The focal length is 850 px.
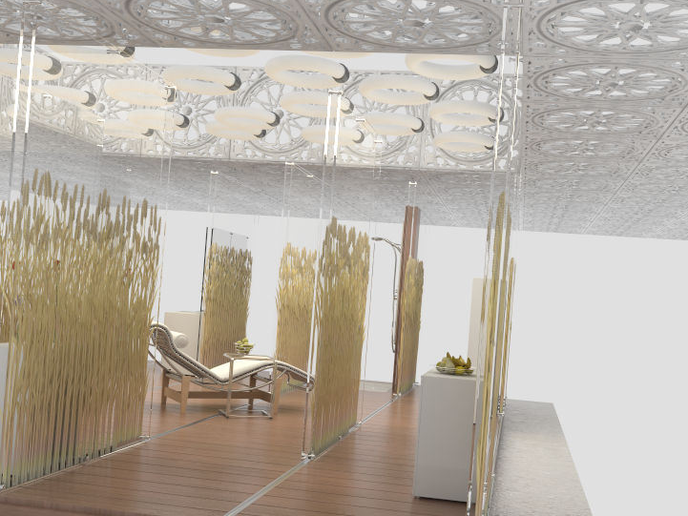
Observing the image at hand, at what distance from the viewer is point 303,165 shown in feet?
35.9

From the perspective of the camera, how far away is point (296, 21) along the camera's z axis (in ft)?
17.0

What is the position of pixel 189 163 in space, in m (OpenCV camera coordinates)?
(-2.08, -1.27, 11.54)

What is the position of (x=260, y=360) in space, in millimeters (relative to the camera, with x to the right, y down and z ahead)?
(-758, 924, 7645)

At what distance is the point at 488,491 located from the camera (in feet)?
13.5

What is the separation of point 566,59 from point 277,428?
3.78 meters

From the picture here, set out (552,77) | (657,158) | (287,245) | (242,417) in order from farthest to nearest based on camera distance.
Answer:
(287,245) → (657,158) → (242,417) → (552,77)

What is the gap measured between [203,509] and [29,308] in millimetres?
1430

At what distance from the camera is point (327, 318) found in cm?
601

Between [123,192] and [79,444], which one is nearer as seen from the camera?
[79,444]

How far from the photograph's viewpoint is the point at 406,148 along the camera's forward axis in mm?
10540

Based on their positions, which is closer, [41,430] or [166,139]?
[41,430]

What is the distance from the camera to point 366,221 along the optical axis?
7.24 metres

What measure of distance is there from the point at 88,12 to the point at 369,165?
267 centimetres

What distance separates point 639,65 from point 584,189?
5687 millimetres

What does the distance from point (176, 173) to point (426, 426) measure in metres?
8.54

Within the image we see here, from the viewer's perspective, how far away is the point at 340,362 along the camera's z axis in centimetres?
653

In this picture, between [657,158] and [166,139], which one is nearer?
[166,139]

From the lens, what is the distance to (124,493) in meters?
4.60

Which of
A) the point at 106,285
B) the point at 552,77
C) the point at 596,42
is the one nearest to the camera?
the point at 596,42

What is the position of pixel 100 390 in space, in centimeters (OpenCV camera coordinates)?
(-155, 85, 542)

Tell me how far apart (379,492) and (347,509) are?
19.6 inches

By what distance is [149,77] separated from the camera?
5.86 m
